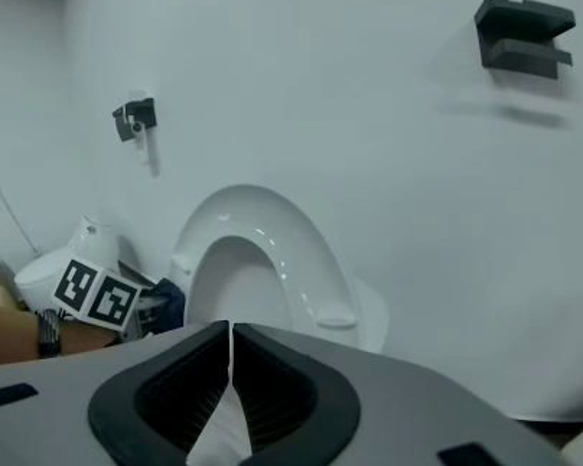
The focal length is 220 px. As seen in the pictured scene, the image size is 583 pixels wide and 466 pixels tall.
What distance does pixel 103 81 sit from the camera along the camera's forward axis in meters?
0.67

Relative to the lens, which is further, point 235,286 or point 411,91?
point 411,91

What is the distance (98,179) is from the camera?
103.0 cm

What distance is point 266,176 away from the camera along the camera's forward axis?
565 mm

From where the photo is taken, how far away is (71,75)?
772 mm

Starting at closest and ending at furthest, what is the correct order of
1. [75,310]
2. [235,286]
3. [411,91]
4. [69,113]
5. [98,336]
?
[75,310], [98,336], [235,286], [411,91], [69,113]

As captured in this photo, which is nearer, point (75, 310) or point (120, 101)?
point (75, 310)

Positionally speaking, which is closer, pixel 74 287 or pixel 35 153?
pixel 74 287

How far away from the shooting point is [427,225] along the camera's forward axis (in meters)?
0.45

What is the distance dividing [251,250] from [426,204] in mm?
371

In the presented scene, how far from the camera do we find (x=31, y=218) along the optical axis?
2.585 ft

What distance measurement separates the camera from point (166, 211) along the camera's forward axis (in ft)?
2.71

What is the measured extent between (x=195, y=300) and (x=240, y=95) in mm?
503

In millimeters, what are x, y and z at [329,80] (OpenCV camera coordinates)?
(95, -314, 406)

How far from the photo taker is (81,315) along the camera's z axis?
15.3cm

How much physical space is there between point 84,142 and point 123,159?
60.8 centimetres

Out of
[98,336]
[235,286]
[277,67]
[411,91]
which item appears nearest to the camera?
[98,336]

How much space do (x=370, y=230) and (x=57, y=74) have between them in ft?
6.82

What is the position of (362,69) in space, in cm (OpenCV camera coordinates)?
(15.8, -31.4, 37.4)

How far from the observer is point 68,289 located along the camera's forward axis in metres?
0.16

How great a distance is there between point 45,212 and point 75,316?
5.213ft

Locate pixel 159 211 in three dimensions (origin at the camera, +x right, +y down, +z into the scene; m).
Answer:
(-0.584, -0.092, 0.849)

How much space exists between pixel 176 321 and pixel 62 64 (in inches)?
77.46
